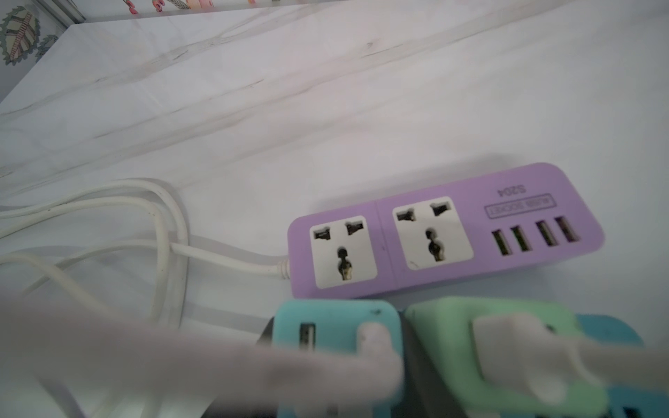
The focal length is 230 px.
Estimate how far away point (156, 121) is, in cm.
24.0
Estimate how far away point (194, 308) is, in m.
0.155
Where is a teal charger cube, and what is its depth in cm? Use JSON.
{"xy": [335, 318], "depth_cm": 7.4}
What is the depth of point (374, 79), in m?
0.212
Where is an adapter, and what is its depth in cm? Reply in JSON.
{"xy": [514, 218], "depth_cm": 11.6}
